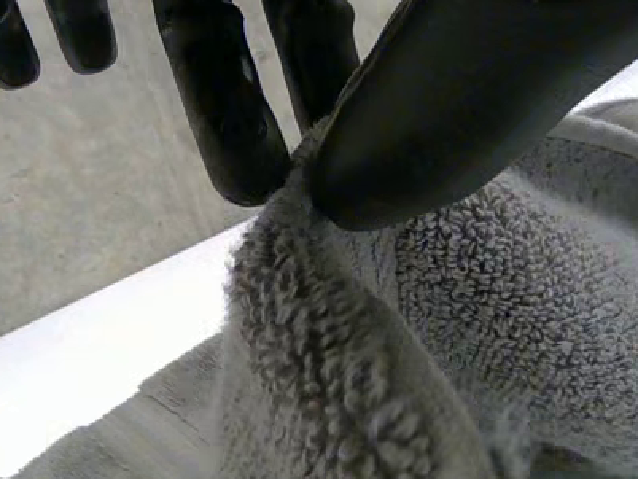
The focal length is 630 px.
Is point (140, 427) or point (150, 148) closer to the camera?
point (140, 427)

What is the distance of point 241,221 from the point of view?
0.731 m

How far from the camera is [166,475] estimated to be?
0.965ft

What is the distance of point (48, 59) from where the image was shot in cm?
60.0

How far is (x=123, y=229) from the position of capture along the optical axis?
2.168 feet

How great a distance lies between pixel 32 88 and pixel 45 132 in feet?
0.145

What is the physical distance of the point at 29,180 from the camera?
606mm

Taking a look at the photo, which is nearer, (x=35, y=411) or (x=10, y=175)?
(x=35, y=411)

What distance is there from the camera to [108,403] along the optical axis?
15.77 inches

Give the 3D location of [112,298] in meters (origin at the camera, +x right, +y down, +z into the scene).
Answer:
(-0.209, 0.059, 0.618)

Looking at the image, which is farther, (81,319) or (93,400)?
(81,319)

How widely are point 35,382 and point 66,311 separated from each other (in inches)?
6.55

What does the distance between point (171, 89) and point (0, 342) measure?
0.313 metres

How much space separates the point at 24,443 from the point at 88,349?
0.132 metres

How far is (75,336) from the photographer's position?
544 mm

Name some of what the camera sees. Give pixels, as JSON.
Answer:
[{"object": "cloth", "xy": [371, 387]}]

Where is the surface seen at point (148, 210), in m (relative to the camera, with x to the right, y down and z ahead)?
(-0.186, -0.031, 0.673)

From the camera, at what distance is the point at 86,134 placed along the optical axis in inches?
24.73
